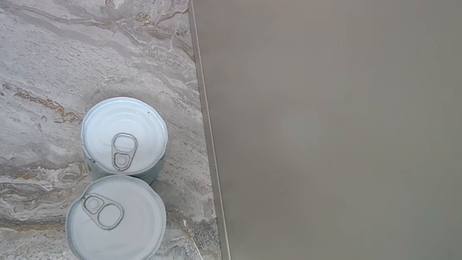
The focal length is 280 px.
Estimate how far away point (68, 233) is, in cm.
21.0
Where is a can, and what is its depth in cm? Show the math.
Location: (125, 131)
Endpoints: (120, 173), (128, 97)
Size in pixels = √((128 − 120)² + (173 − 97)²) = 76 px
Real size ≈ 7.1 cm
Depth = focal length × real size ÷ size in pixels = 280 × 7.1 ÷ 76 = 26.2 cm
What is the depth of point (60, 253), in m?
0.257
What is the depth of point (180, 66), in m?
0.389
